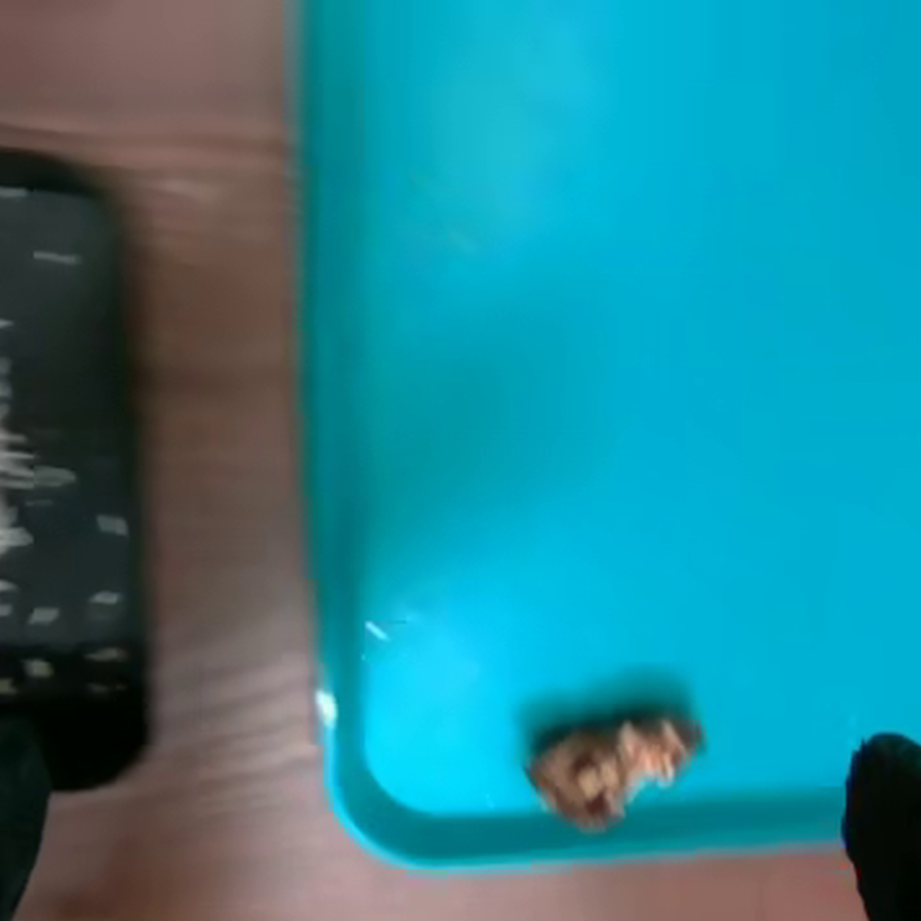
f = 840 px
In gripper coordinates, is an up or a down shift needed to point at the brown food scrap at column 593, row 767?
For pointing at the brown food scrap at column 593, row 767, the required vertical shift in the tool frame is down.

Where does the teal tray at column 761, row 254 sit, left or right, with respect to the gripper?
Should be right.

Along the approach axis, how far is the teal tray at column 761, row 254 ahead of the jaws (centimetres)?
Roughly 20.9 centimetres.

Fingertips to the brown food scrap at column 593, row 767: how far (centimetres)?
Around 22.8 centimetres to the brown food scrap at column 593, row 767.

